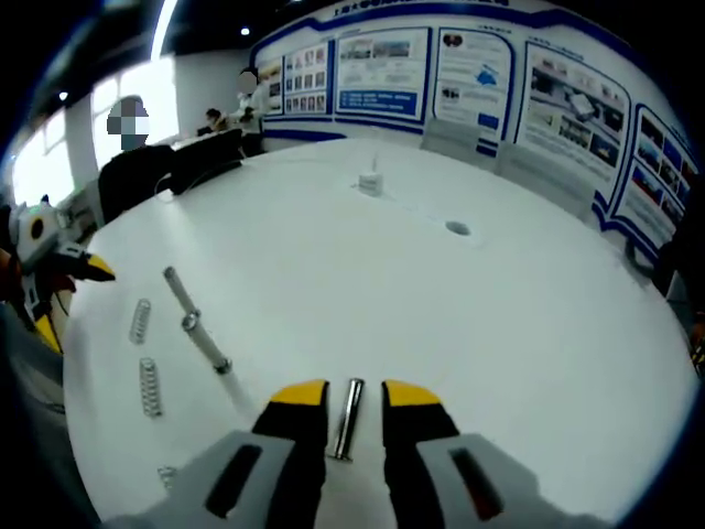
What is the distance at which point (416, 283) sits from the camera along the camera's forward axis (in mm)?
231

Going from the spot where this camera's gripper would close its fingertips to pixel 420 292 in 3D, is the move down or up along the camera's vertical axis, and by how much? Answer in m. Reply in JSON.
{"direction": "up", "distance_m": 0.043}

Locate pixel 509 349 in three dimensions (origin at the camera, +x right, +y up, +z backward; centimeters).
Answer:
(14.0, -7.0, -16.9)

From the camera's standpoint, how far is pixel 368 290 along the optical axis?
22.2cm

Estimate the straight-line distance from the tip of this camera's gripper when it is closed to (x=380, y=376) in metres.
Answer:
0.04

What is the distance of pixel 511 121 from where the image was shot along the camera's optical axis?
1.22 m

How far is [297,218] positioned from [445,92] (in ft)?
6.72

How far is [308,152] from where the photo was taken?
67.8 cm

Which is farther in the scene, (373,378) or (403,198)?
(403,198)

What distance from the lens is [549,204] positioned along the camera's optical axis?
0.55 m

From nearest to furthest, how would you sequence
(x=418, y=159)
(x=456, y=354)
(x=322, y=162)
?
(x=456, y=354), (x=322, y=162), (x=418, y=159)

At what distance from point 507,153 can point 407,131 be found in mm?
1611

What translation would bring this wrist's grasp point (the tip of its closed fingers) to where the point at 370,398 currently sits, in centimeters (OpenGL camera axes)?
(0.6, -2.4, -1.7)

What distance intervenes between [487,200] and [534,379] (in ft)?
1.41

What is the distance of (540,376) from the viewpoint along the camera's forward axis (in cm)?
14.5

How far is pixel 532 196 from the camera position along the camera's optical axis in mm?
563

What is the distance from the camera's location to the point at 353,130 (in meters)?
2.35

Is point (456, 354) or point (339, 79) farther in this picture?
point (339, 79)

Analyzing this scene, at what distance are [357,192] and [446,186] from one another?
225 mm

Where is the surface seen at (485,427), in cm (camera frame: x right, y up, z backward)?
(9.3, -11.1, -12.0)

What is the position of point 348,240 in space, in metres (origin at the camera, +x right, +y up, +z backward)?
(-0.009, 0.040, -0.284)

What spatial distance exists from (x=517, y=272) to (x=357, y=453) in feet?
0.92

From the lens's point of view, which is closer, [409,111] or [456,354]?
[456,354]

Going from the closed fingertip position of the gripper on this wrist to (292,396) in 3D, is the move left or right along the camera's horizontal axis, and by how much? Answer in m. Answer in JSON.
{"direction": "left", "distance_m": 0.030}

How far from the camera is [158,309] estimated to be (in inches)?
7.14

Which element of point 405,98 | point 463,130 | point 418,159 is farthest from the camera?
point 405,98

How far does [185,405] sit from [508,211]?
0.60 m
